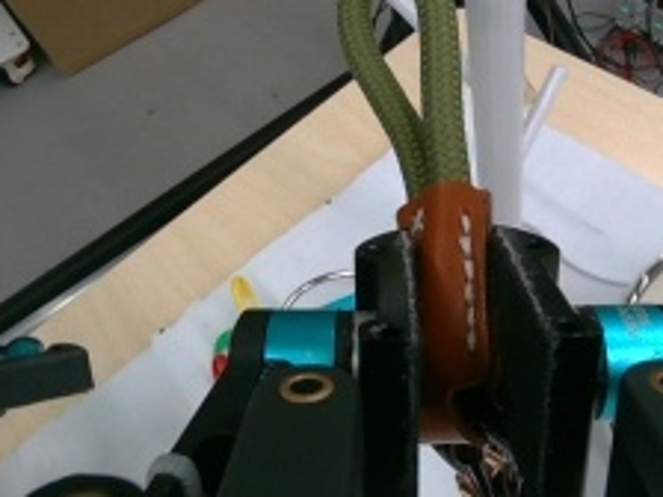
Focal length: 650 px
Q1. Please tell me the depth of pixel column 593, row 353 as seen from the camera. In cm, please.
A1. About 7.0 cm

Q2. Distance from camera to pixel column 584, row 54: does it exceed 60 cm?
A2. Yes

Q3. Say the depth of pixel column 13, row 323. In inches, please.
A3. About 51.4 in

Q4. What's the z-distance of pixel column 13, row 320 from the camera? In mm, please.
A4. About 1306 mm

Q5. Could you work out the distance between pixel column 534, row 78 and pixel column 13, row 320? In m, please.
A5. About 1.175 m

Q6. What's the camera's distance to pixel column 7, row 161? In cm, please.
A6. About 158.2 cm

